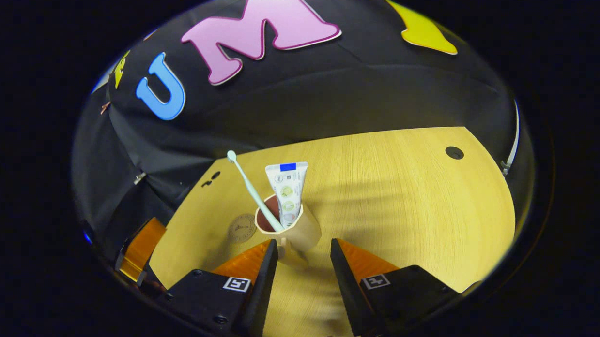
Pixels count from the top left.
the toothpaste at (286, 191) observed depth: 18.5 cm
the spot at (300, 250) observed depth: 22.2 cm
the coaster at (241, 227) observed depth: 33.0 cm
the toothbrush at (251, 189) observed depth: 22.9 cm
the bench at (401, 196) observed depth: 23.0 cm
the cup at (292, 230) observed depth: 17.8 cm
